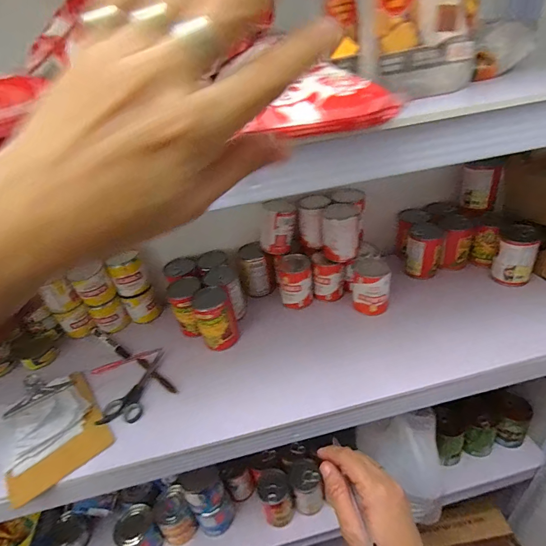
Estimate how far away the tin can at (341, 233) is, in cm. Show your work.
Opposite edges: (342, 203), (339, 263)
True size ≈ 12.6 cm
Size in pixels = √((342 − 339)² + (263 − 203)²) = 60 px
Focal length ≈ 330 px
Depth = focal length × true size / size in pixels = 330 × 12.6 / 60 = 69.3 cm
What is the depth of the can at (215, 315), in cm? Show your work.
Opposite edges: (205, 287), (225, 350)
True size ≈ 13.3 cm
Size in pixels = √((225 − 205)² + (350 − 287)²) = 66 px
Depth = focal length × true size / size in pixels = 330 × 13.3 / 66 = 66.5 cm
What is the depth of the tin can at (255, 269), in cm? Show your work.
Opposite edges: (247, 243), (263, 297)
True size ≈ 13.3 cm
Size in pixels = √((263 − 247)² + (297 − 243)²) = 56 px
Depth = focal length × true size / size in pixels = 330 × 13.3 / 56 = 78.4 cm
